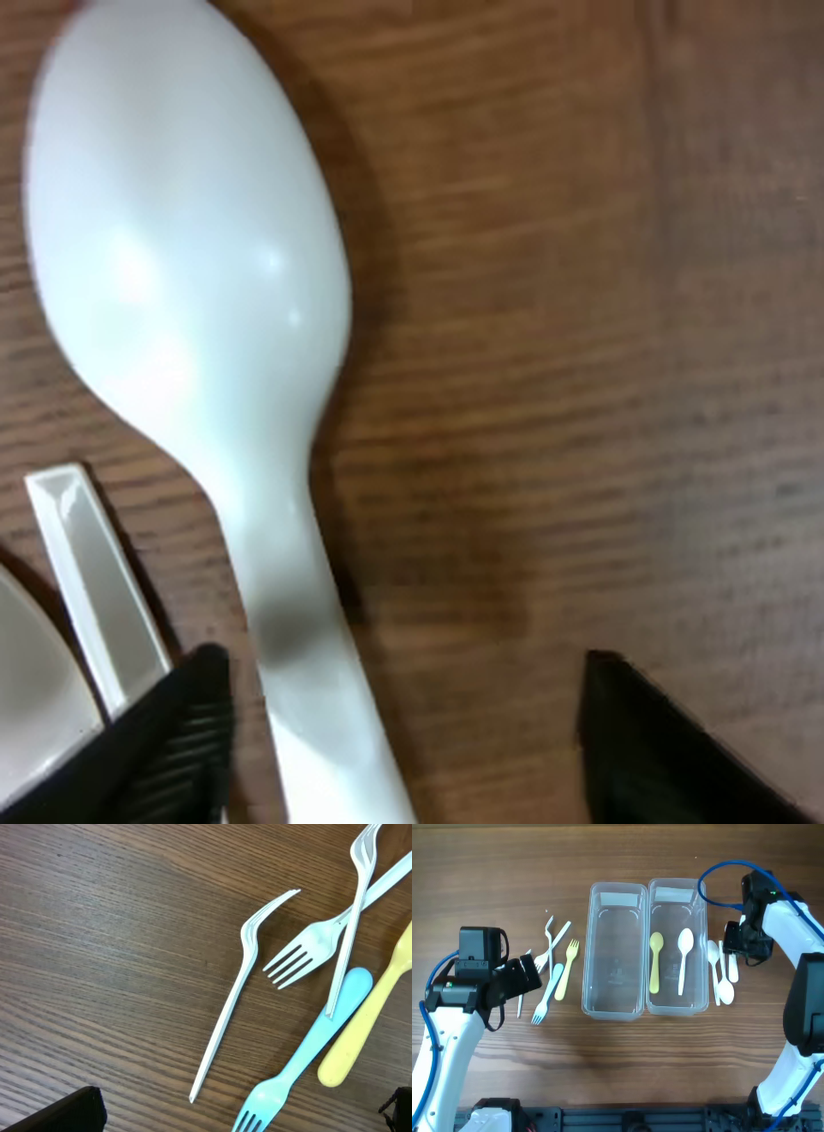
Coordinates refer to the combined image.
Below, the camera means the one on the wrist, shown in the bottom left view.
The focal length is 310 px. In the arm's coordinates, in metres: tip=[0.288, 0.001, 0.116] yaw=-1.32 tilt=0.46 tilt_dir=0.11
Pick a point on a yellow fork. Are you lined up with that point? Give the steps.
Yellow fork: pixel (377, 998)
Spot straight below the gripper: (236, 1038)
Gap right in the image ≈ 0.106 m
Gap up in the image ≈ 0.031 m
Image right, in the arm's axes = (cos(yaw), sin(yaw)) = (cos(-1.32), sin(-1.32)) = (0.248, -0.969)
Image up, in the arm's axes = (-sin(yaw), cos(yaw)) = (0.969, 0.248)
Move = gap right × image right + gap up × image up = 0.106 × (0.248, -0.969) + 0.031 × (0.969, 0.248) = (0.056, -0.095) m
Goal = tip + move = (0.288, 0.001) + (0.056, -0.095) = (0.344, -0.094) m
Distance to move = √(0.056² + (-0.095)²) = 0.110 m
Lined up (within 0.02 m)? 0.110 ≥ 0.02, so no
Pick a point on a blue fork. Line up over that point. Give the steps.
Blue fork: pixel (302, 1060)
Spot straight below the gripper: (236, 1038)
Gap right in the image ≈ 0.048 m
Gap up in the image ≈ -0.015 m
Image right, in the arm's axes = (cos(yaw), sin(yaw)) = (cos(-1.32), sin(-1.32)) = (0.248, -0.969)
Image up, in the arm's axes = (-sin(yaw), cos(yaw)) = (0.969, 0.248)
Move = gap right × image right + gap up × image up = 0.048 × (0.248, -0.969) + (-0.015) × (0.969, 0.248) = (-0.003, -0.050) m
Goal = tip + move = (0.288, 0.001) + (-0.003, -0.050) = (0.285, -0.049) m
Distance to move = √((-0.003)² + (-0.050)²) = 0.050 m
Lined up before moving (within 0.02 m)? 0.050 ≥ 0.02, so no
